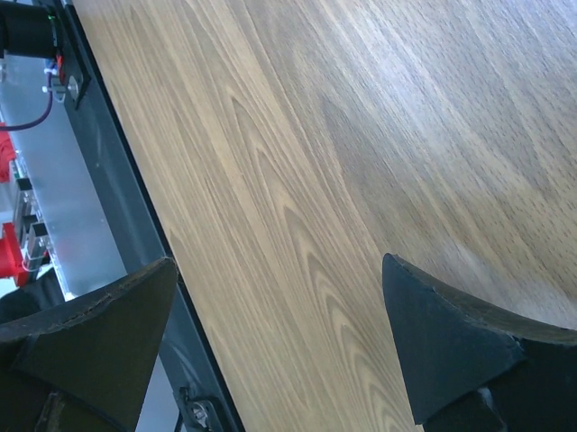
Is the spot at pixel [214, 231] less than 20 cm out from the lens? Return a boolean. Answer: false
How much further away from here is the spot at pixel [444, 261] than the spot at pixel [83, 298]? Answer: 7.4 cm
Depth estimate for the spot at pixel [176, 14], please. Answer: 28.4 cm
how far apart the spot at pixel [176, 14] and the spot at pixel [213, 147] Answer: 11.1 cm
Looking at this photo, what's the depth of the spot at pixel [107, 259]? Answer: 53.1 cm
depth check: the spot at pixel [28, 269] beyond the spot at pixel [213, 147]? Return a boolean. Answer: true
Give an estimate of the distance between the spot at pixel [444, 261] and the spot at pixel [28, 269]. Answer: 111.0 cm
